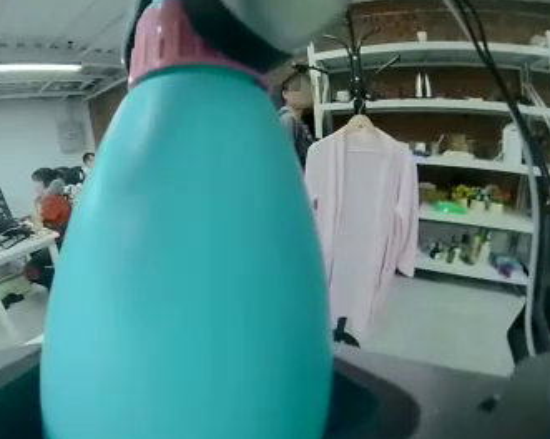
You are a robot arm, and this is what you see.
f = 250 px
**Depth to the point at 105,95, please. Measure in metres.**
3.852m from the camera.

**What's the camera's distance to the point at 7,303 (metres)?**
The camera is 1.399m from the point at 7,303.

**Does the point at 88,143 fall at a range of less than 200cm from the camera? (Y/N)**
N

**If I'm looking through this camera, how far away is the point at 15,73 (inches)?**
The depth is 80.9in.

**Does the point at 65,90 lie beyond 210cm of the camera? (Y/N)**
Y

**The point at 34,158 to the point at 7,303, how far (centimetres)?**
Just about 331.7cm.

